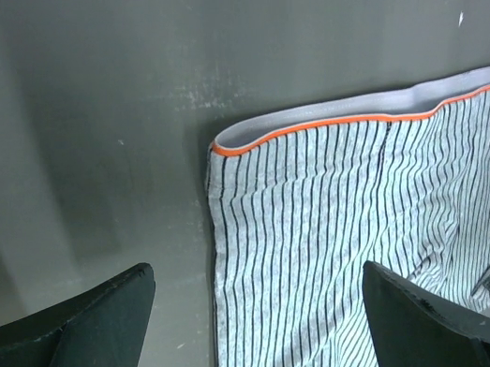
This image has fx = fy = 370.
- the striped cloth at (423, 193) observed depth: 24.9 cm
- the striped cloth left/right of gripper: right
